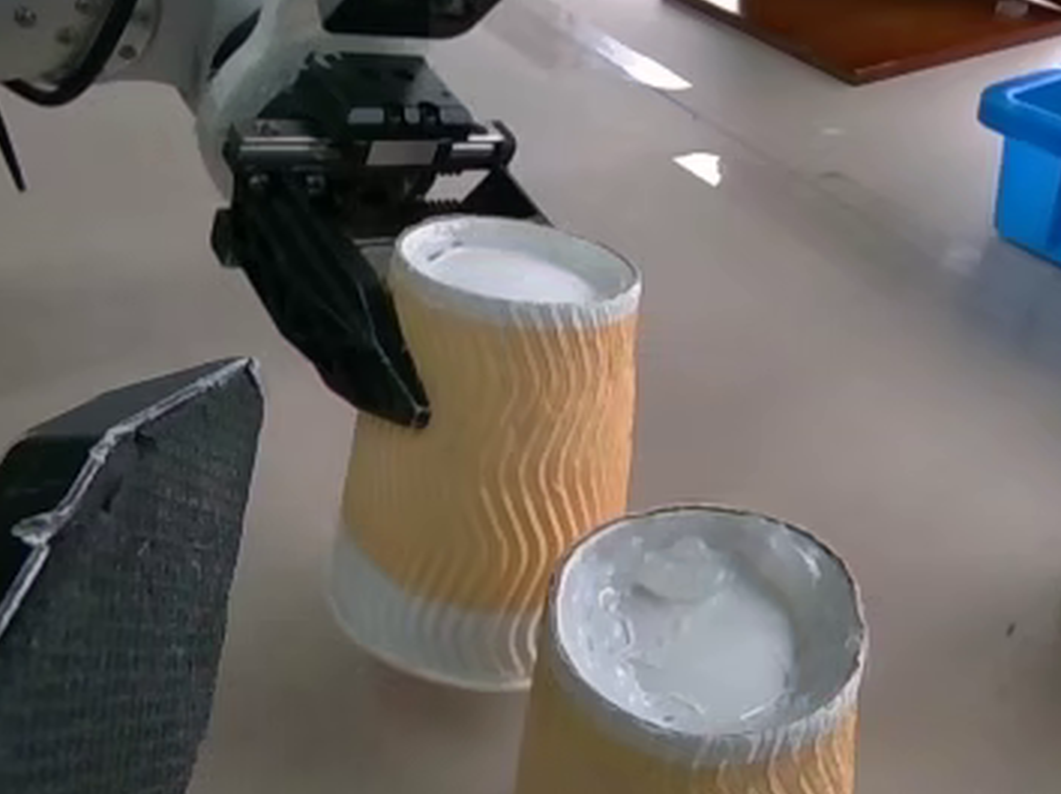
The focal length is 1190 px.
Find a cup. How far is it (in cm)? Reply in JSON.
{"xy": [687, 771], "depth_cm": 18.3}
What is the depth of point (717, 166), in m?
0.534
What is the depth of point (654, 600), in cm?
20.6
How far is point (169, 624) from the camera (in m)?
0.081
